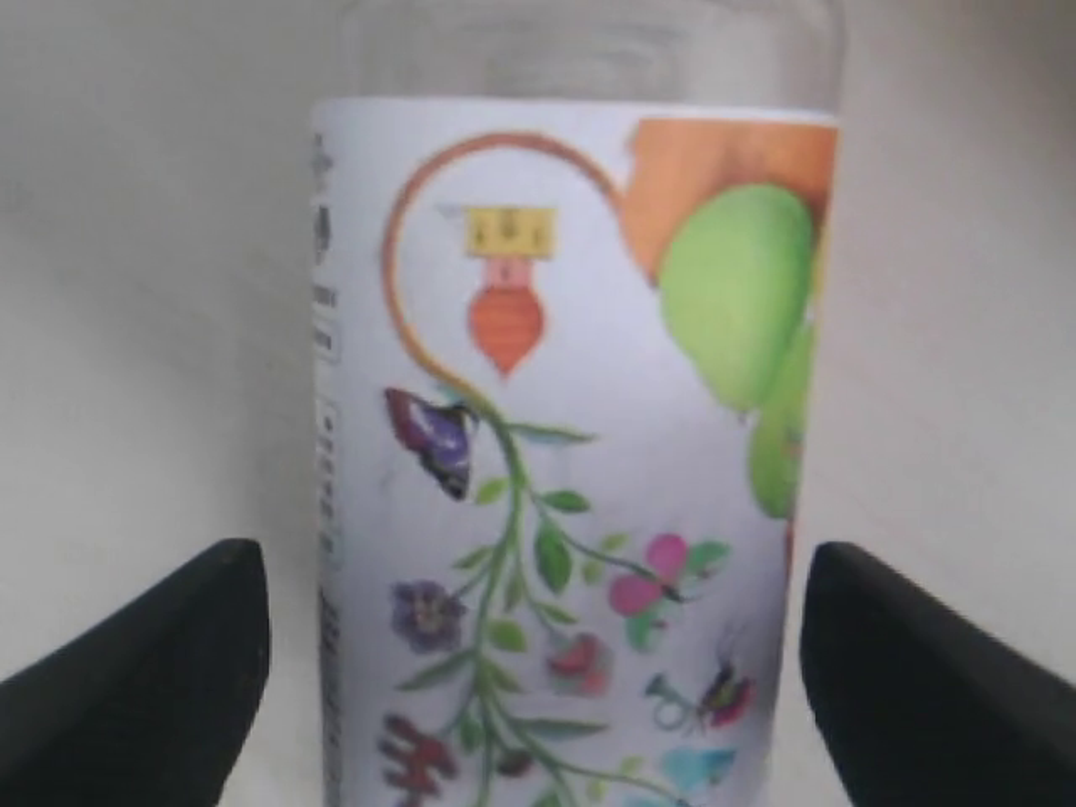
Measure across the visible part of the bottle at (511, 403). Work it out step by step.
Actual span: about 5.3 cm
Edge pixels: (318, 403), (806, 403)
Span in pixels = 806 - 318 = 488 px
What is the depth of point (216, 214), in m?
0.153
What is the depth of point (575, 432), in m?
0.082
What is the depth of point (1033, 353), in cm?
14.5
